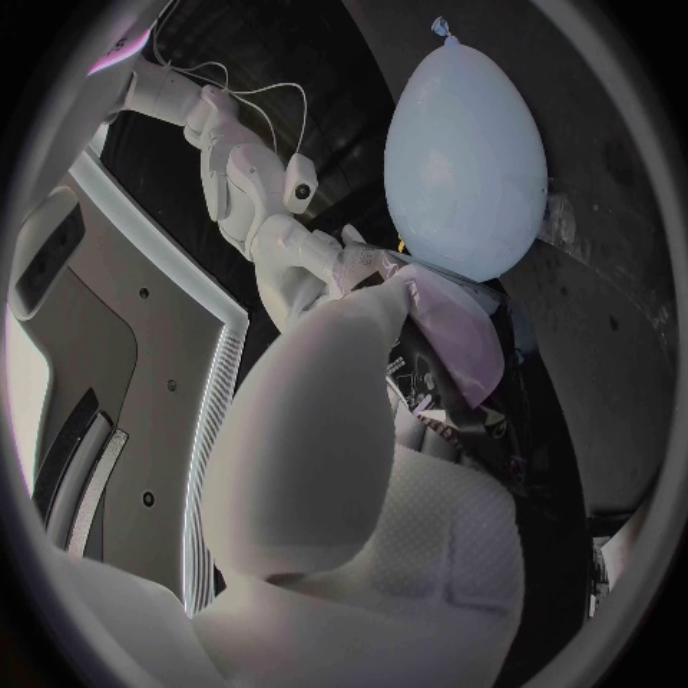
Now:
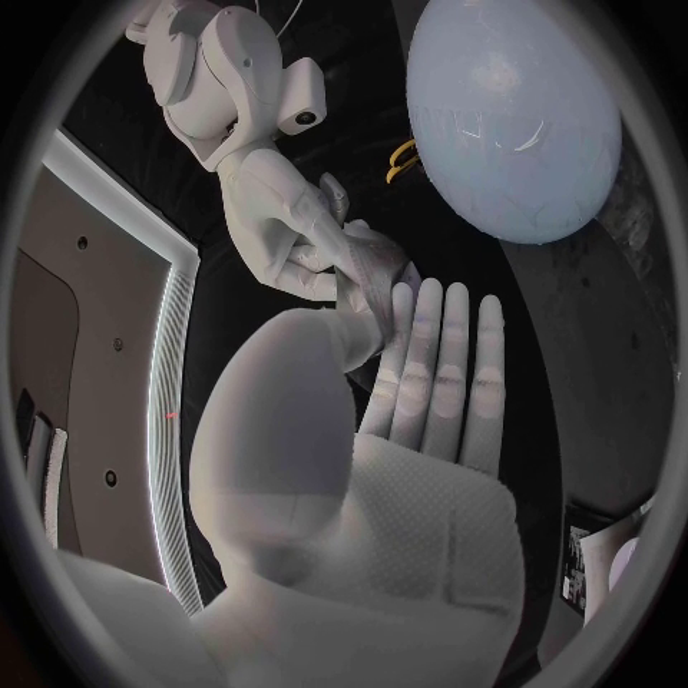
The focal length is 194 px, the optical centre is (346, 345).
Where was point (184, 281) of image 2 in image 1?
[234, 340]
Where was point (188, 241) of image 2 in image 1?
[239, 305]
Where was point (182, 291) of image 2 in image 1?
[232, 348]
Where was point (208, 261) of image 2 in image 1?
[256, 323]
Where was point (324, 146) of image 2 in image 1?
[355, 220]
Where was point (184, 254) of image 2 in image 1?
[235, 316]
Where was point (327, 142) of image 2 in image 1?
[358, 216]
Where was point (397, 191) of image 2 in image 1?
hidden
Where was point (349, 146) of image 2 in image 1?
[376, 218]
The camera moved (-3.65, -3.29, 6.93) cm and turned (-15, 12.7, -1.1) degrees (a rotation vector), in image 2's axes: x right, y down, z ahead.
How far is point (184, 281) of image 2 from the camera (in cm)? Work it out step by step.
In image 1: (234, 340)
Lens distortion: too large to triangulate
Depth ≈ 122.8 cm
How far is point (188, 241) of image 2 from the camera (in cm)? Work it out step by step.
In image 1: (239, 305)
Lens distortion: too large to triangulate
Depth ≈ 125.3 cm
